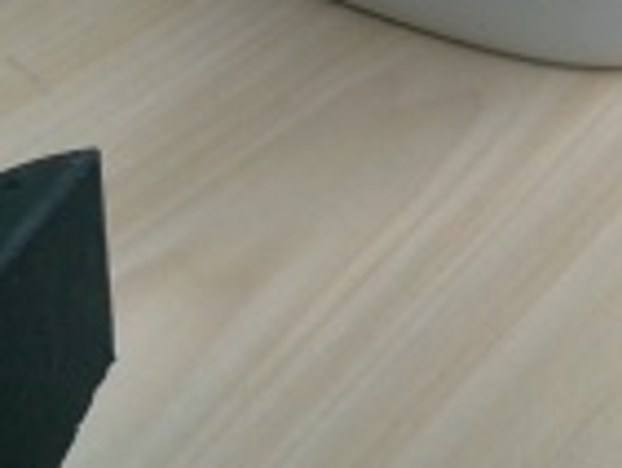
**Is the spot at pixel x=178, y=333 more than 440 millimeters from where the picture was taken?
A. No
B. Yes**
A. No

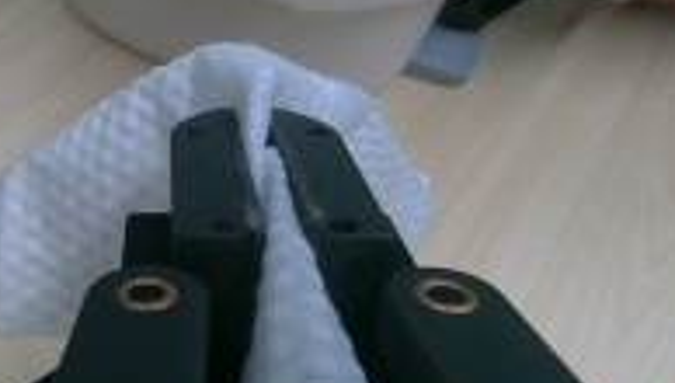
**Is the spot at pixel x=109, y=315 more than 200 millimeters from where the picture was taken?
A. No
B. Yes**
A. No

